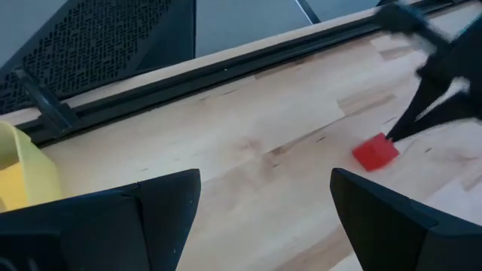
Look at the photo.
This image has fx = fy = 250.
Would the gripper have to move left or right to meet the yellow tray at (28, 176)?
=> left
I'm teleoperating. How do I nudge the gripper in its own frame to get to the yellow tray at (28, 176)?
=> 160 mm left / 27 mm down / 52 mm forward
